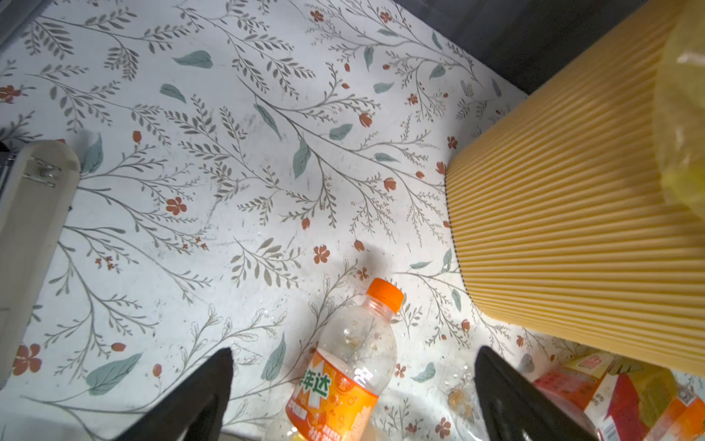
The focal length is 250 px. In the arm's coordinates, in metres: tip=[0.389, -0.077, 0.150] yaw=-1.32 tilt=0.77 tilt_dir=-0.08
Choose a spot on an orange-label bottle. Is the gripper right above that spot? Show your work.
Orange-label bottle: pixel (351, 377)
Going straight down, the gripper lands at: (304, 321)
Offset right in the picture ≈ 0.027 m
Offset up in the picture ≈ -0.030 m
Picture right, in the arm's axes = (cos(yaw), sin(yaw)) = (cos(-1.32), sin(-1.32)) = (0.248, -0.969)
Picture up, in the arm's axes = (-sin(yaw), cos(yaw)) = (0.969, 0.248)
Move = offset right · picture right + offset up · picture up = 0.027 · (0.248, -0.969) + (-0.030) · (0.969, 0.248) = (-0.022, -0.034) m
Goal = tip + move = (0.389, -0.077) + (-0.022, -0.034) = (0.367, -0.111) m
Length of the move = √((-0.022)² + (-0.034)²) = 0.040 m
Lined up (within 0.02 m)? 0.040 ≥ 0.02, so no
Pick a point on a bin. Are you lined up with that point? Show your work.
Bin: pixel (572, 213)
Going straight down, the gripper lands at: (304, 321)
Offset right in the picture ≈ 0.155 m
Offset up in the picture ≈ 0.071 m
Picture right, in the arm's axes = (cos(yaw), sin(yaw)) = (cos(-1.32), sin(-1.32)) = (0.248, -0.969)
Picture up, in the arm's axes = (-sin(yaw), cos(yaw)) = (0.969, 0.248)
Move = offset right · picture right + offset up · picture up = 0.155 · (0.248, -0.969) + 0.071 · (0.969, 0.248) = (0.107, -0.133) m
Goal = tip + move = (0.389, -0.077) + (0.107, -0.133) = (0.496, -0.210) m
Length of the move = √(0.107² + (-0.133)²) = 0.171 m
Lined up (within 0.02 m)? 0.171 ≥ 0.02, so no
